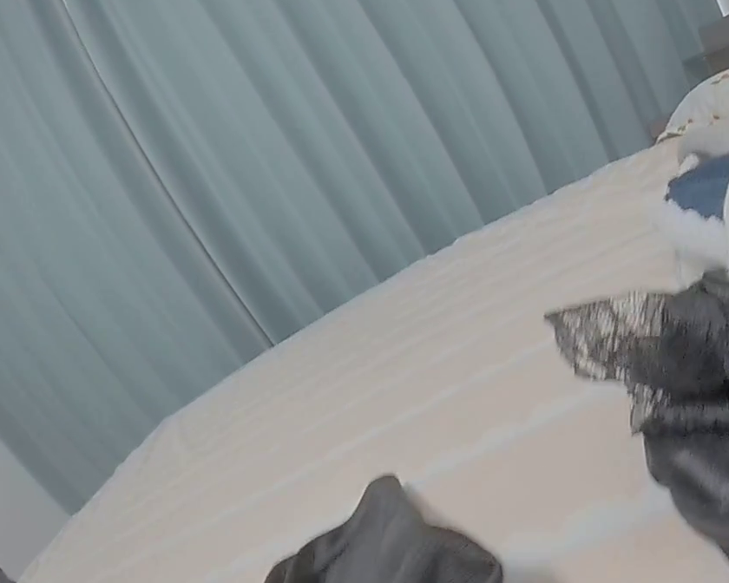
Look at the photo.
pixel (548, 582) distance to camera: 10.6 cm
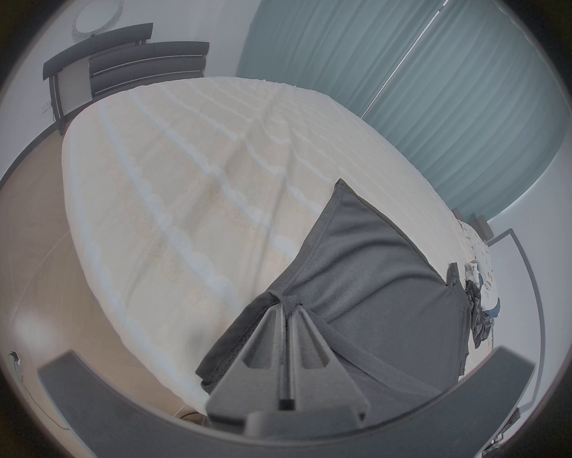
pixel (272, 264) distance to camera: 14.3 cm
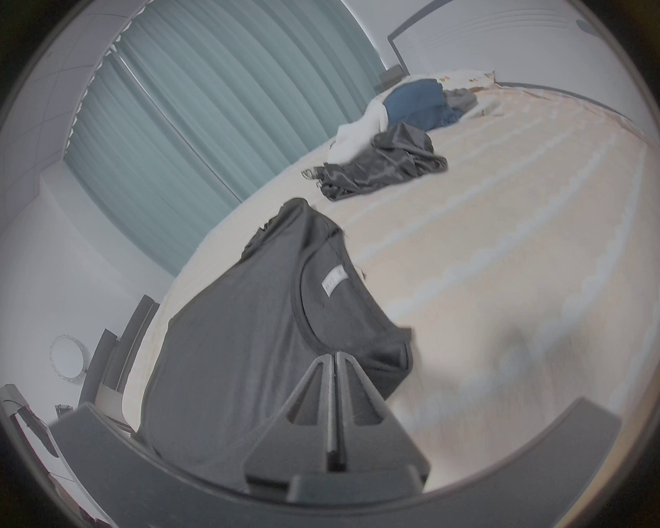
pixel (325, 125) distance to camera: 125.7 cm
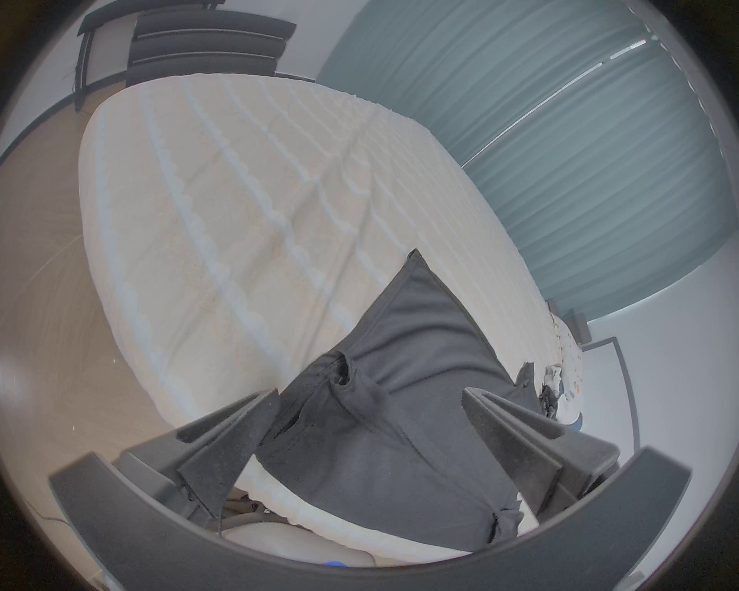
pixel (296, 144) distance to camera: 25.0 cm
